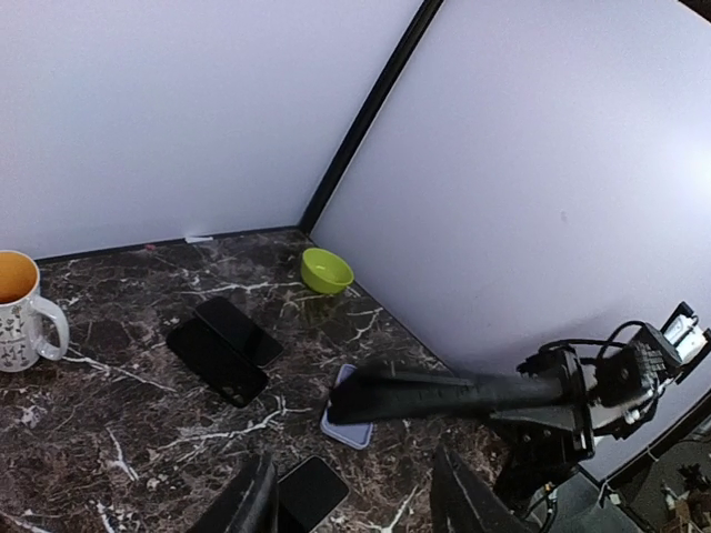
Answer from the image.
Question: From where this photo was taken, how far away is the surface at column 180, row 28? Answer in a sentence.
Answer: The camera depth at the surface at column 180, row 28 is 42.7 cm.

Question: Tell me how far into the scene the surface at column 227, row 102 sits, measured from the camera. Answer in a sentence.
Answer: The picture puts the surface at column 227, row 102 at a depth of 58.3 cm.

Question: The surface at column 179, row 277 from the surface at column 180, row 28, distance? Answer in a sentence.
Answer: Measured point to point, the surface at column 179, row 277 and the surface at column 180, row 28 are 39.5 cm apart.

